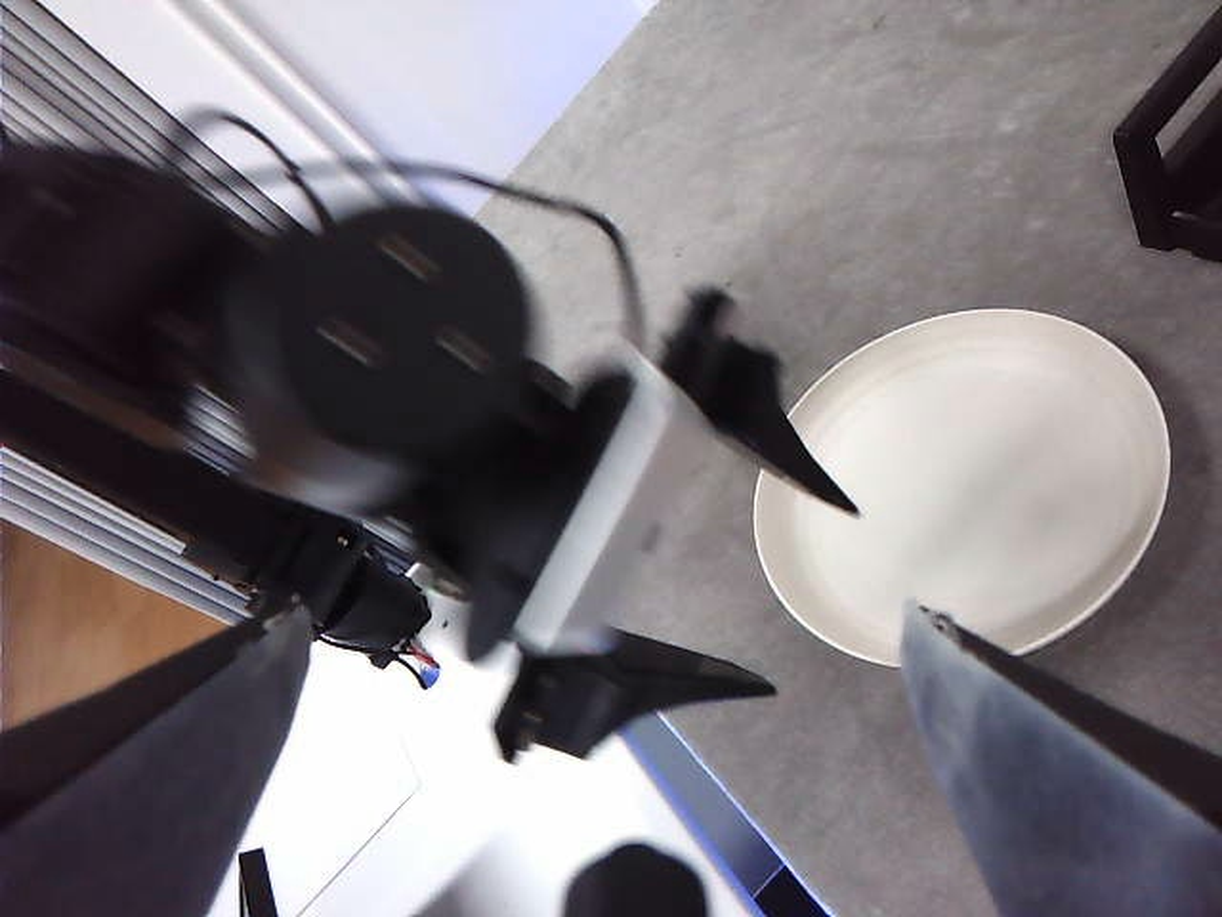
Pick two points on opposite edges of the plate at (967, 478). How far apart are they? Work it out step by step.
Physical size ≈ 19.9 cm
Edges: (754, 506), (1172, 464)
Size in pixels = √((1172 − 754)² + (506 − 464)²) = 420 px
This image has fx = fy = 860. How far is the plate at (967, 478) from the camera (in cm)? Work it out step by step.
Distance = focal length × physical size ÷ size in pixels = 860 × 19.9 ÷ 420 = 40.7 cm
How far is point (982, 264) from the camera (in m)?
0.506
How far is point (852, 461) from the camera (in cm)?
48.5
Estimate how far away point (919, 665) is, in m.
0.128
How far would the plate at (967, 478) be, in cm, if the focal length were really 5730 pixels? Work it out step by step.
Distance = focal length × physical size ÷ size in pixels = 5730 × 19.9 ÷ 420 = 271.5 cm
